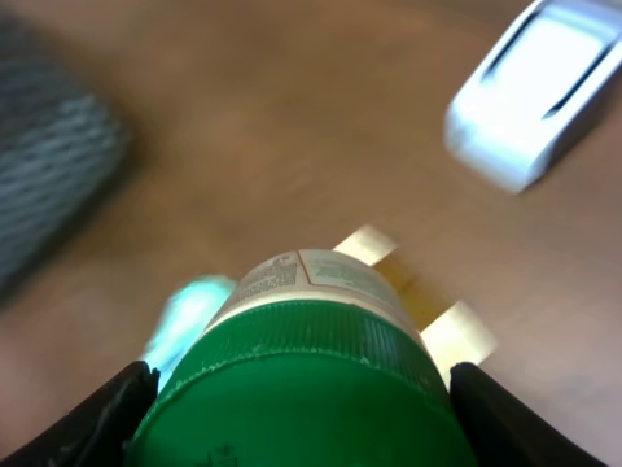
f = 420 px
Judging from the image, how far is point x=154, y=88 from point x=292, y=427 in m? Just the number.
0.700
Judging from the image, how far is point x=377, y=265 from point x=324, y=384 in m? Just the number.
0.314
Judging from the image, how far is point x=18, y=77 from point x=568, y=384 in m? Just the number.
0.575
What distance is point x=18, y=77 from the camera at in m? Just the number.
0.437
